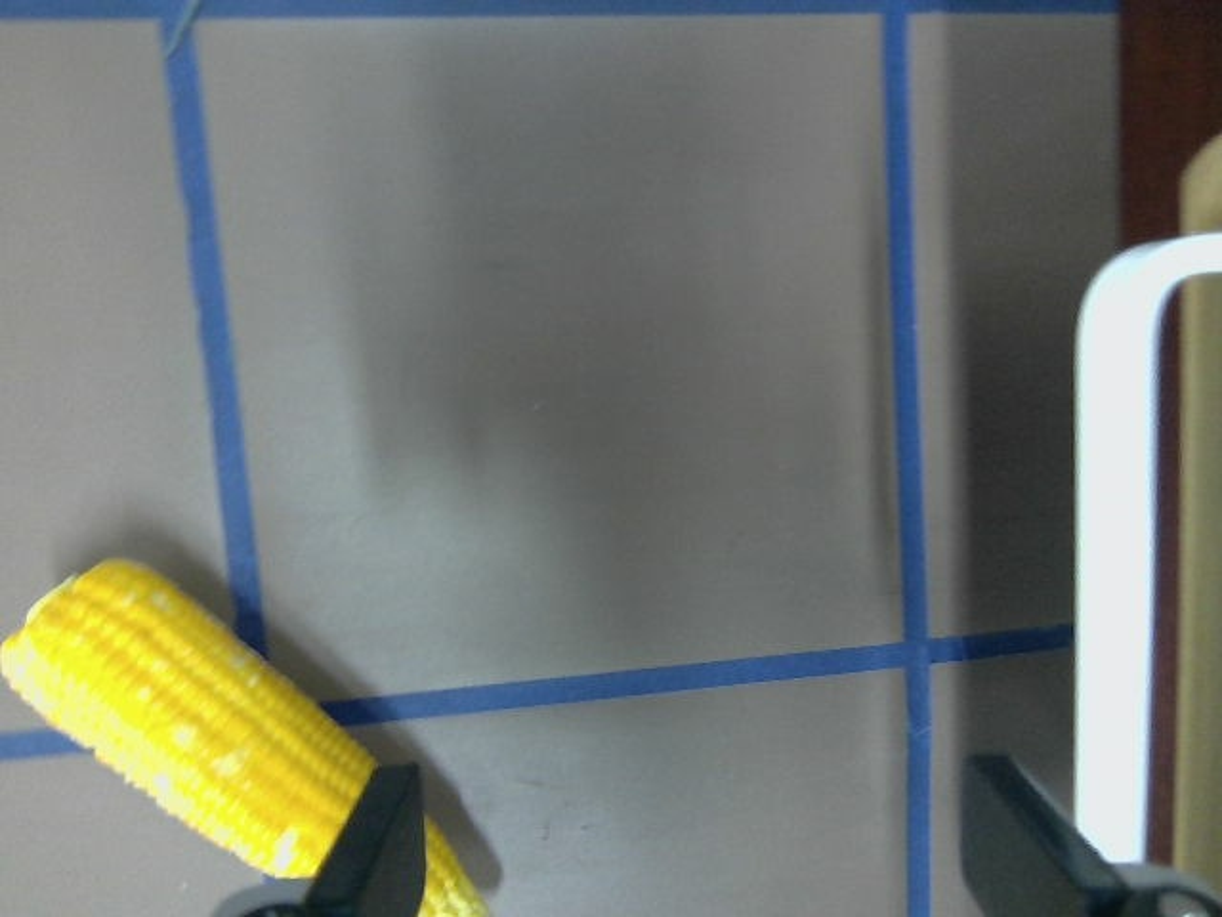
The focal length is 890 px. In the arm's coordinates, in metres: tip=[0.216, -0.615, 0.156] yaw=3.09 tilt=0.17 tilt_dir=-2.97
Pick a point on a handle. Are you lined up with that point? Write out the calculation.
Handle: at (1116, 535)
Spot straight below the gripper: (580, 589)
Gap right in the picture ≈ 0.092 m
Gap up in the picture ≈ 0.039 m
Picture right, in the arm's axes = (cos(yaw), sin(yaw)) = (cos(3.09), sin(3.09)) = (-0.999, 0.052)
Picture up, in the arm's axes = (-sin(yaw), cos(yaw)) = (-0.052, -0.999)
Move = gap right * picture right + gap up * picture up = 0.092 * (-0.999, 0.052) + 0.039 * (-0.052, -0.999) = (-0.094, -0.034) m
Target = tip + move = (0.216, -0.615) + (-0.094, -0.034) = (0.122, -0.649) m
Length of the move = sqrt((-0.094)^2 + (-0.034)^2) = 0.100 m
Lined up (within 0.02 m)? 0.100 >= 0.02, so no
